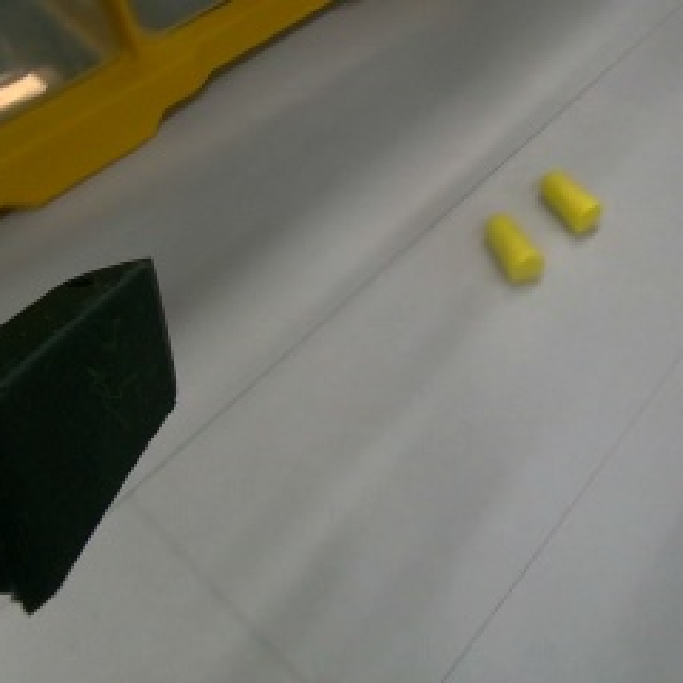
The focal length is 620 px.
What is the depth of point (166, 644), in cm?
14.9
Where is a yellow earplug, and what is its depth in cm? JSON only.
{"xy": [519, 257], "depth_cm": 20.1}
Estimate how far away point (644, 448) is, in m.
0.181
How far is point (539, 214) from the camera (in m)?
0.223
